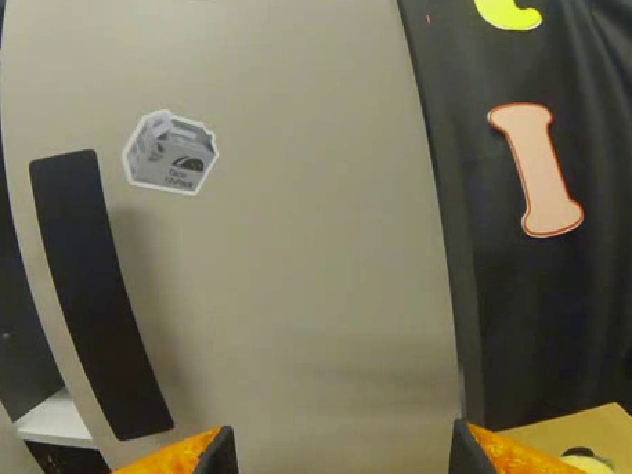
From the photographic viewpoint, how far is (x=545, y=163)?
76.9cm

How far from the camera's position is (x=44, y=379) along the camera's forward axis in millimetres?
509

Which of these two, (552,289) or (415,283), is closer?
(415,283)

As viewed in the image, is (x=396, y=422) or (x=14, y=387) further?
(x=14, y=387)

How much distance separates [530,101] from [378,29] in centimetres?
69.4

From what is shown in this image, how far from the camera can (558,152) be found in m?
0.785

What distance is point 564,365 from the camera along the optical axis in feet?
2.514

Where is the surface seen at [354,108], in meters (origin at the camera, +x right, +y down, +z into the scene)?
(0.024, -0.092, 0.264)

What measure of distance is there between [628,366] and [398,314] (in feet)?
2.754

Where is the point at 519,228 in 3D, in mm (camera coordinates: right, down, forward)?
(379, -19, 757)

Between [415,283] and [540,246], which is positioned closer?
[415,283]

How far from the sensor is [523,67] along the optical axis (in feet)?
2.670

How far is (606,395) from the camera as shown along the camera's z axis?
30.00 inches

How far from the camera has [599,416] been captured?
0.659 meters

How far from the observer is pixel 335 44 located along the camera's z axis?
256mm

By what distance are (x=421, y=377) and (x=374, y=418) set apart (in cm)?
4.7

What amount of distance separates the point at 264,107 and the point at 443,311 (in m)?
0.193
